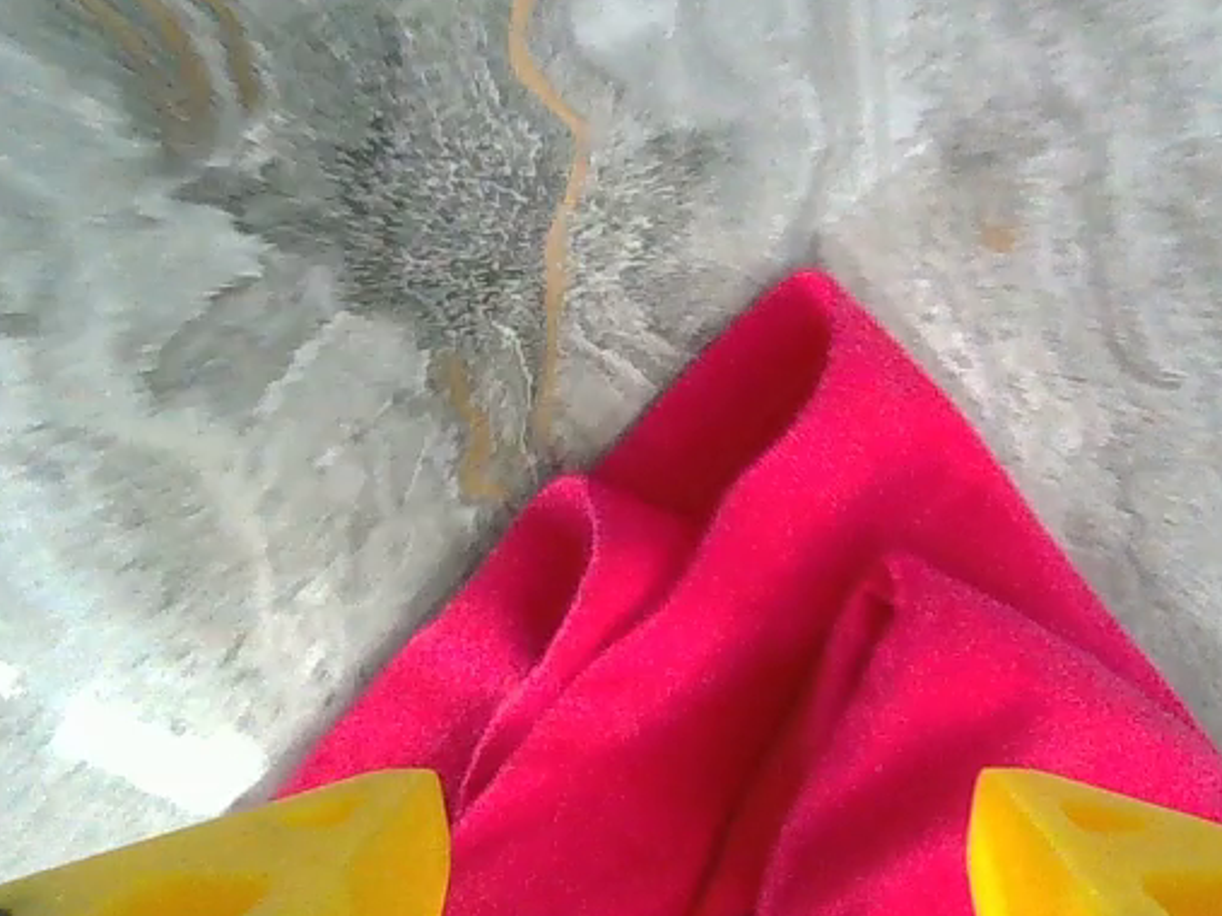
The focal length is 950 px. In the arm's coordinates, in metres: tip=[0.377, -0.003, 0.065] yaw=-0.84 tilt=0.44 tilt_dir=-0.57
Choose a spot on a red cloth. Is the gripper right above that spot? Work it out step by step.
Red cloth: pixel (712, 707)
Going straight down, the gripper lands at: (576, 629)
Gap right in the image: about 0.021 m
Gap up in the image: about -0.019 m
Image right, in the arm's axes = (cos(yaw), sin(yaw)) = (cos(-0.84), sin(-0.84)) = (0.667, -0.745)
Image up, in the arm's axes = (-sin(yaw), cos(yaw)) = (0.745, 0.667)
Move = gap right * image right + gap up * image up = 0.021 * (0.667, -0.745) + (-0.019) * (0.745, 0.667) = (0.000, -0.028) m
Target = tip + move = (0.377, -0.003) + (0.000, -0.028) = (0.377, -0.031) m
Length of the move = sqrt(0.000^2 + (-0.028)^2) = 0.028 m
Lined up (within 0.02 m)? 0.028 >= 0.02, so no
